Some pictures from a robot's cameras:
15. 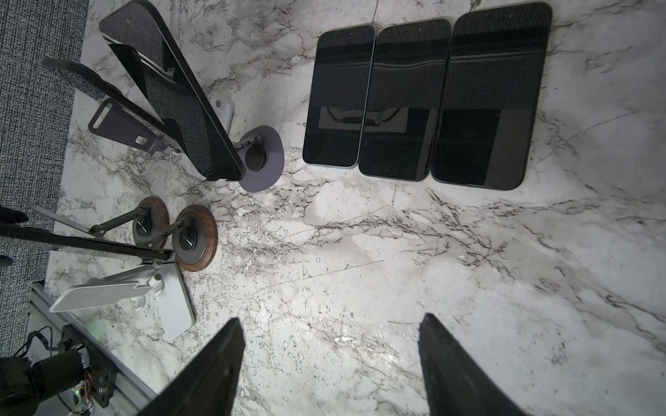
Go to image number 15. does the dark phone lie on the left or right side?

right

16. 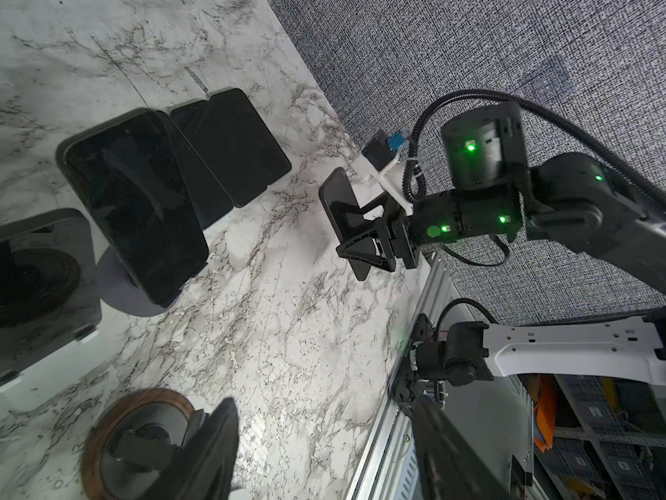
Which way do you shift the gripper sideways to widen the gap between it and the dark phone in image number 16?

right

